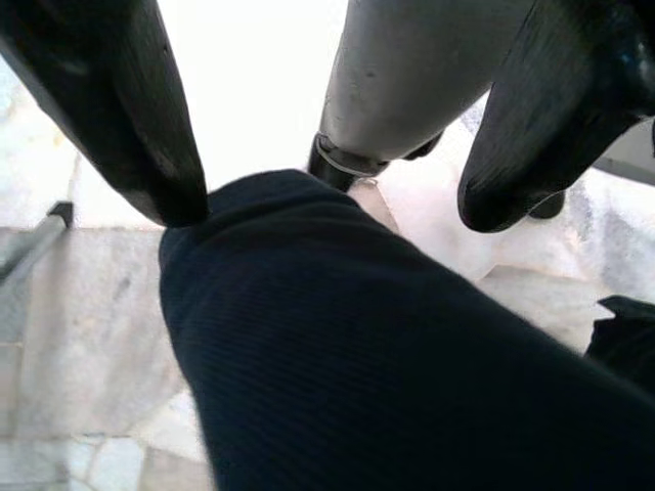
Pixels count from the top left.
Input: Estimate the distance between the camera and the point at x=498, y=288.
Output: 59.8 centimeters, roughly.
Input: What is the depth value of the point at x=628, y=235?
Output: Approximately 61.5 centimeters.
Input: Would the point at x=310, y=36 be more than 30 centimeters from the camera in this shot? (yes/no)
Output: Yes.
Input: How far would I have to move to get from the point at x=237, y=382 to the point at x=22, y=466 in a straight line?
Output: roughly 71.5 centimeters
Input: Depth comparison between the point at x=22, y=466 and the point at x=237, y=382: which is farther?
Output: Looks like the point at x=22, y=466.
Input: Estimate the true distance between the point at x=628, y=235 and the point at x=47, y=157.
Output: approx 85.8 centimeters
